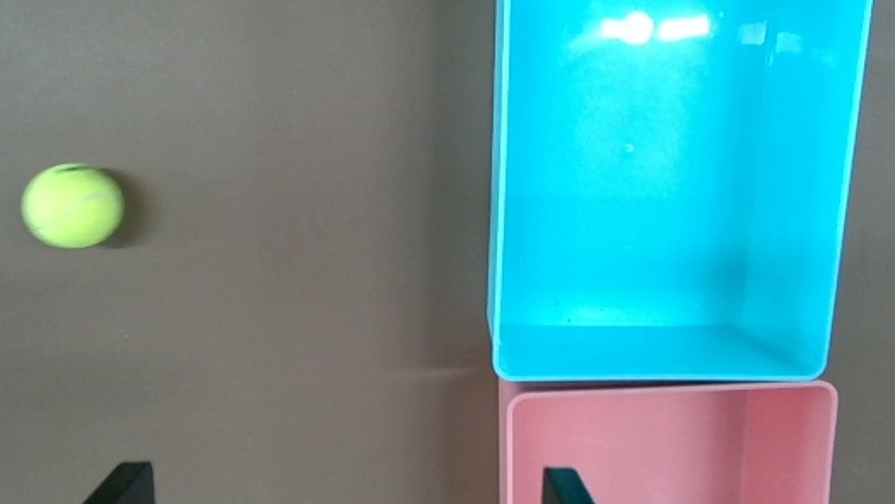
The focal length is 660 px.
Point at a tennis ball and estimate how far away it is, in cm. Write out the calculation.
Pixel: (72, 204)
Edges: (21, 206), (122, 206)
Apparent size = 122 - 21 = 101 px
Actual size ≈ 7.5 cm
Depth = focal length * actual size / apparent size = 660 * 7.5 / 101 = 49.0 cm
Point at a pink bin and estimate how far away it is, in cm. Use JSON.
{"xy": [709, 474], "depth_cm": 59.1}
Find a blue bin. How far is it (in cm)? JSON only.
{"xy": [684, 41], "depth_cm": 52.9}
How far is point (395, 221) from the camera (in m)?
0.55
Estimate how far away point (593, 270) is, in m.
0.56
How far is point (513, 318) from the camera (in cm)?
56.7
